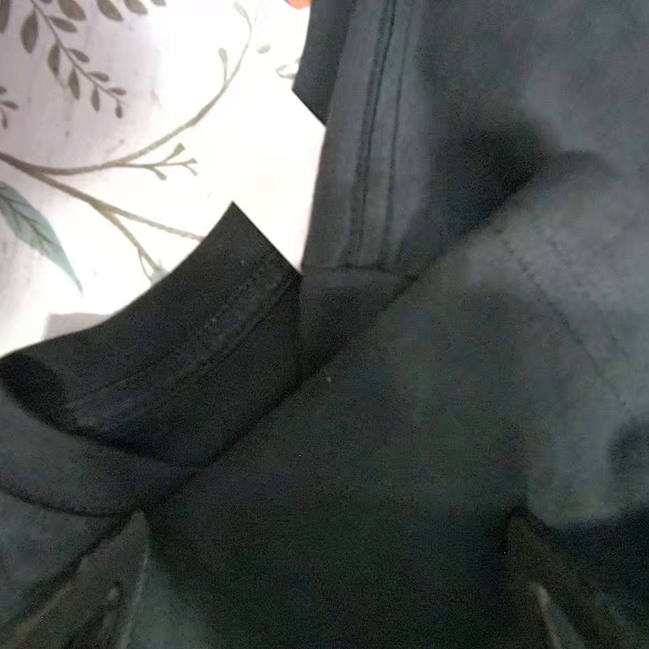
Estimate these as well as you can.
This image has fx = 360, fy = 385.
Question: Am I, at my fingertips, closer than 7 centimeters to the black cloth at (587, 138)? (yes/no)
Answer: no

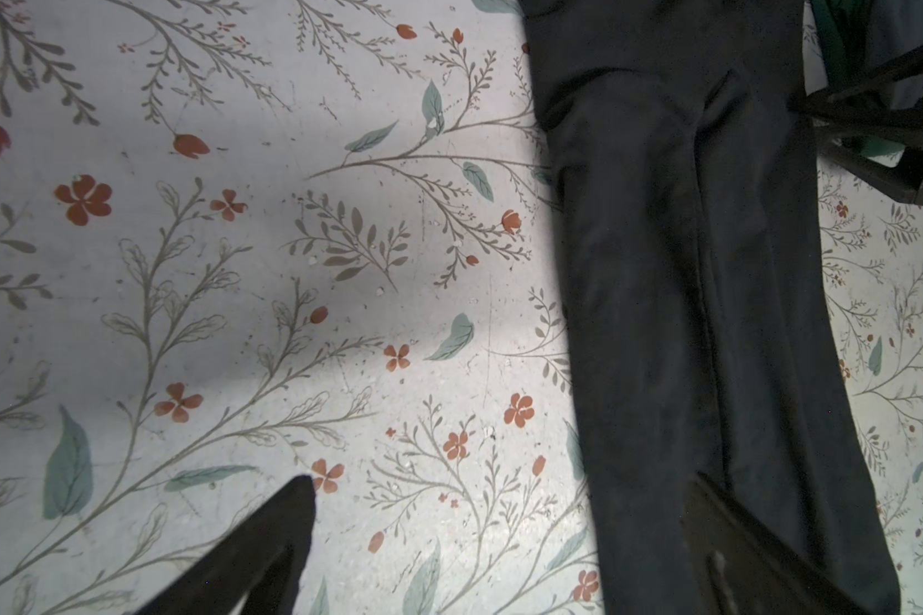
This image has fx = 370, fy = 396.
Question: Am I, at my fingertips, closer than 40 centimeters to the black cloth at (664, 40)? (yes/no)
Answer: yes

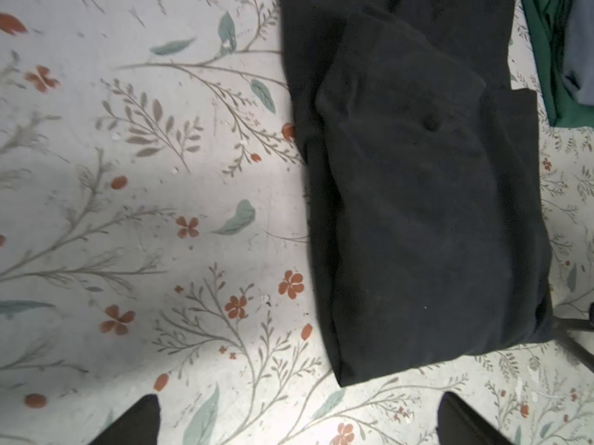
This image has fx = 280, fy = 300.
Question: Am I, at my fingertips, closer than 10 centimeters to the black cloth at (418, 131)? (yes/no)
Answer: no

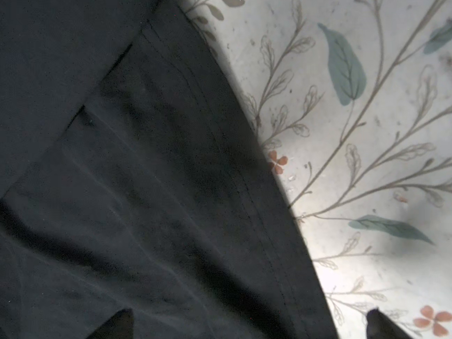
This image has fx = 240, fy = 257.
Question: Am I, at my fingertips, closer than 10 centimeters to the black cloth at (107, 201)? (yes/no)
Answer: no

